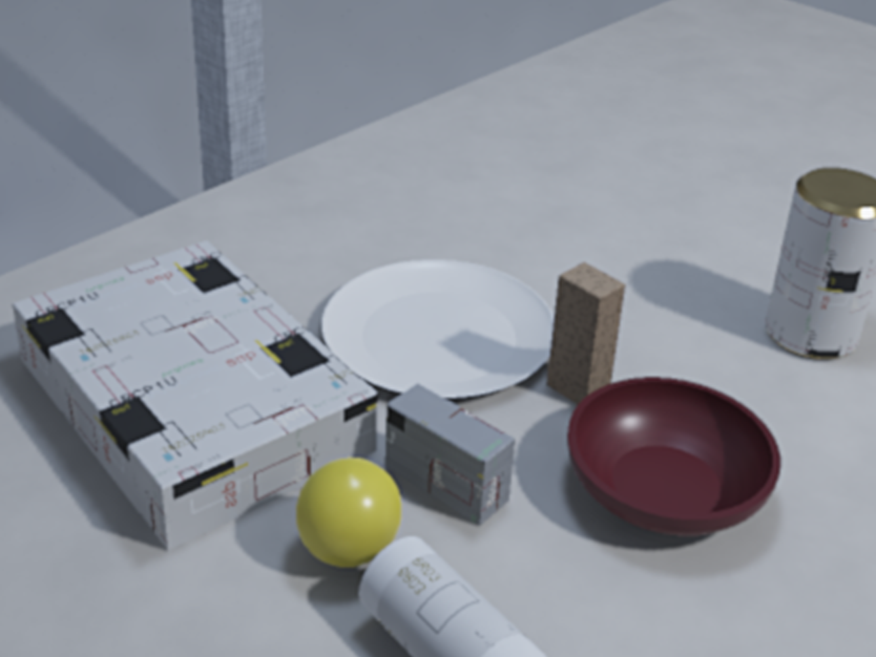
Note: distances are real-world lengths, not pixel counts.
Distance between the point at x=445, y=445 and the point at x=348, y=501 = 7.4 centimetres
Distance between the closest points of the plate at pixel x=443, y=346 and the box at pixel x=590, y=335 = 0.6 centimetres
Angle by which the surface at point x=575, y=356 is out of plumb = 0 deg
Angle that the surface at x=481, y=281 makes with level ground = 22 deg
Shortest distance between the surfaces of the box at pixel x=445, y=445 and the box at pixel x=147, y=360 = 1.3 centimetres
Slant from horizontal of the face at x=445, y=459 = 90 deg
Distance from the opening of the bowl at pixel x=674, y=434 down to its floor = 3.1 centimetres
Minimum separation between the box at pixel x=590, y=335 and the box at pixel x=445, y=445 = 9.8 centimetres
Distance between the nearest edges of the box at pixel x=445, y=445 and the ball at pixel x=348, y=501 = 3.4 centimetres
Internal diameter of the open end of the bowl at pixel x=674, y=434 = 11.5 centimetres
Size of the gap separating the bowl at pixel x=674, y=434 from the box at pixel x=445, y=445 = 3.4 centimetres
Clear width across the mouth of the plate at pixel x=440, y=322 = 15.9 centimetres
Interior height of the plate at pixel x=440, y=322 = 1.1 centimetres
